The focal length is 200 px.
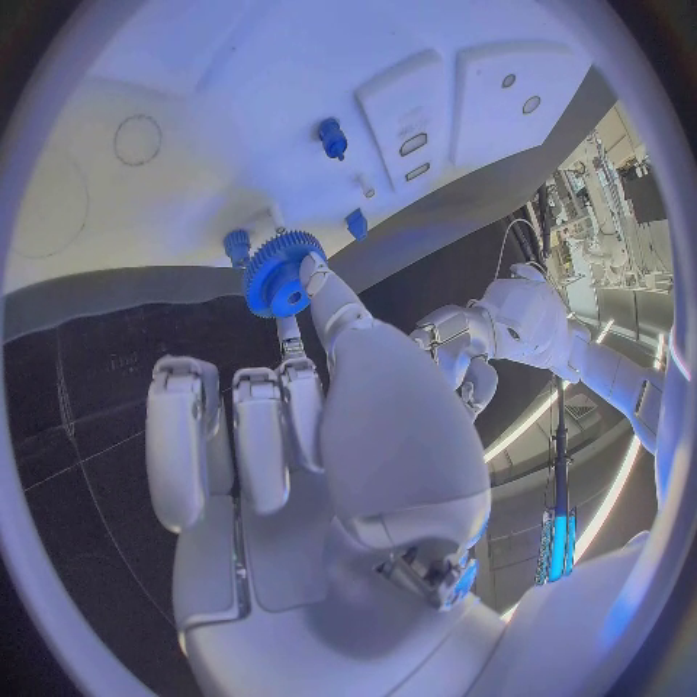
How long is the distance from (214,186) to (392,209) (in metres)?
0.204

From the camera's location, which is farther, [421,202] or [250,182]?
[421,202]

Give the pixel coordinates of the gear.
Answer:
[273,275]

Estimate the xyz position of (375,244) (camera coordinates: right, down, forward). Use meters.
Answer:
(0.057, -0.145, 0.320)

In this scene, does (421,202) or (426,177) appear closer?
(426,177)

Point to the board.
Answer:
(218,89)

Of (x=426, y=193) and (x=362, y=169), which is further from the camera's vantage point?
(x=426, y=193)

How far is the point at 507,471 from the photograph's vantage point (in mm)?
2178

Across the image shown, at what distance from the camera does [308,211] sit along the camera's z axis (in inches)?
6.36

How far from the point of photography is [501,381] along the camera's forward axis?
0.976m

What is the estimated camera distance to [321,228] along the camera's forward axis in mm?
200

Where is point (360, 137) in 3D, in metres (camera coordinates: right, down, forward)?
(0.013, -0.115, 0.103)

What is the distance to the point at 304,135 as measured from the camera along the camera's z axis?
0.288ft

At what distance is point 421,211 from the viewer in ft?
0.827

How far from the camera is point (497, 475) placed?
2235mm

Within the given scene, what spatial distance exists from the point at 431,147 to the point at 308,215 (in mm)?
121

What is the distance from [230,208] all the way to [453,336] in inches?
8.64

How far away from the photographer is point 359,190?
0.533ft

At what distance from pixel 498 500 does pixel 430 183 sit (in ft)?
10.847
